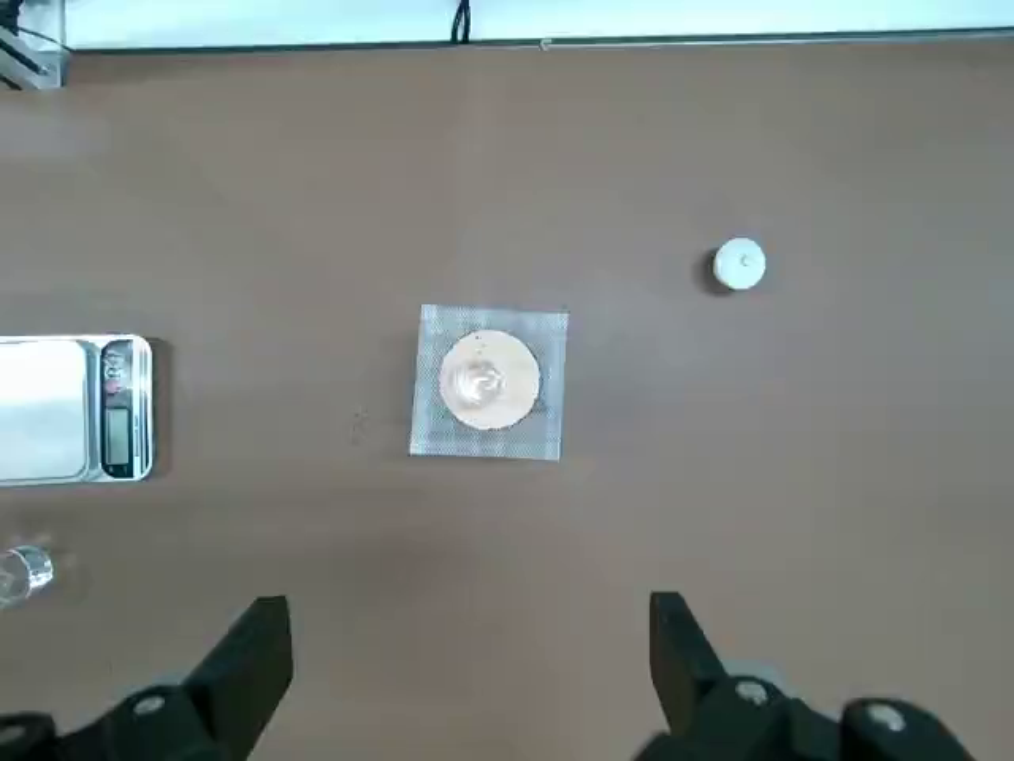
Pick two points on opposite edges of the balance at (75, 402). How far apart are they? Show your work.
Physical size ≈ 14.3 cm
Opposite edges: (74, 336), (77, 481)
Size in pixels = √((77 − 74)² + (481 − 336)²) = 145 px
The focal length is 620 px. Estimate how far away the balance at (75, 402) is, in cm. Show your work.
Depth = focal length × physical size / size in pixels = 620 × 14.3 / 145 = 61.1 cm
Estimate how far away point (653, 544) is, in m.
0.643
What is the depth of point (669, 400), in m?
0.646
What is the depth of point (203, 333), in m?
0.639
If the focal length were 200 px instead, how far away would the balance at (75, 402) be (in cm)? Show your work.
Depth = focal length × physical size / size in pixels = 200 × 14.3 / 145 = 19.7 cm
